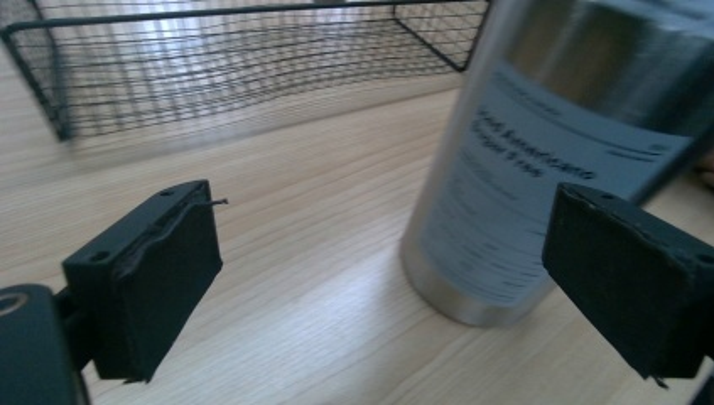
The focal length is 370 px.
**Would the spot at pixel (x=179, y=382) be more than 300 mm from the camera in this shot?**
No.

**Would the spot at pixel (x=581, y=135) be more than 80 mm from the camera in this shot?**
Yes.

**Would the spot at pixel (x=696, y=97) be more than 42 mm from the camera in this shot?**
Yes.

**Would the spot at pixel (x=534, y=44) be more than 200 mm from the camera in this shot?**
No.

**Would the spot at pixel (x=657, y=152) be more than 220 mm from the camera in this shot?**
No.

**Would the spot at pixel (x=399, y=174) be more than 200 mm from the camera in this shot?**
Yes.

